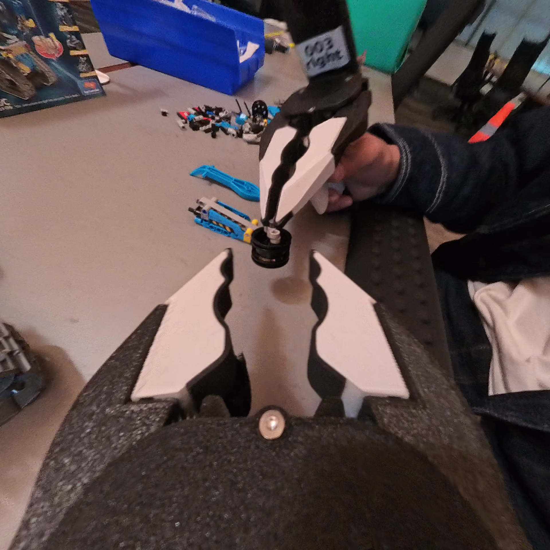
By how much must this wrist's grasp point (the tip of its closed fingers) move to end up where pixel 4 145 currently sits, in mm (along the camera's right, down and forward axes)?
(-300, -129, 103)

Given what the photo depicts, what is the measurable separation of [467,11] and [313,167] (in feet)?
3.274

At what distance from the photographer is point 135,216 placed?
23.6 cm

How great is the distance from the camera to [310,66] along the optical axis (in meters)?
0.207

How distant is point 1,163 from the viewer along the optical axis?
9.42 inches

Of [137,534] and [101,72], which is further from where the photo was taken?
[101,72]

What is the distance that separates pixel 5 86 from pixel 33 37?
0.071m

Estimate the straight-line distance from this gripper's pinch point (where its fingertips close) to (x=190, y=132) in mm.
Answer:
325

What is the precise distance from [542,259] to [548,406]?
0.634ft

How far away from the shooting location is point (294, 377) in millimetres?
176

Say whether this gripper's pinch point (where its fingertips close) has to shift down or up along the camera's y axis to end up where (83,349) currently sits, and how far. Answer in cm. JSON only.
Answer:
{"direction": "down", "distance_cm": 6.5}

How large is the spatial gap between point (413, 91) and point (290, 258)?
223.78 inches

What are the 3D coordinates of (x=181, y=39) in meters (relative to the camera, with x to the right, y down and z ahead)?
(-0.175, -0.439, 0.431)

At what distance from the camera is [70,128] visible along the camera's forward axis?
0.984 feet

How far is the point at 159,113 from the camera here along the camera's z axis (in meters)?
0.377

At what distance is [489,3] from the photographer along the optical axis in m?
4.133

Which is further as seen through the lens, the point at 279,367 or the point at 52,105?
the point at 52,105

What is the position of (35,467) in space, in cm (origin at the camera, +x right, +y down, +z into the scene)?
(-12.4, 10.0, 12.0)

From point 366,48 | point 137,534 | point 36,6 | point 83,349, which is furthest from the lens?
point 366,48

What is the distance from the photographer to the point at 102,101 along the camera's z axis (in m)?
0.360

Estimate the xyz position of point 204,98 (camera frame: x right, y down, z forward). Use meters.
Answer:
(-0.138, -0.345, 0.452)

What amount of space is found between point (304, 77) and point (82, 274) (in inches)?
33.61

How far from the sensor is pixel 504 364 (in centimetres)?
25.9

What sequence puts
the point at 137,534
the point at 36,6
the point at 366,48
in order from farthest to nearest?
1. the point at 366,48
2. the point at 36,6
3. the point at 137,534

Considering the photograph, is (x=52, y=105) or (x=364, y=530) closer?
(x=364, y=530)

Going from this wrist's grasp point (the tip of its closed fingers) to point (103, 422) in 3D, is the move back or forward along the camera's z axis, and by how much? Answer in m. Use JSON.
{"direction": "back", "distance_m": 0.097}

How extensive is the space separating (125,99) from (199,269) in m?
0.372
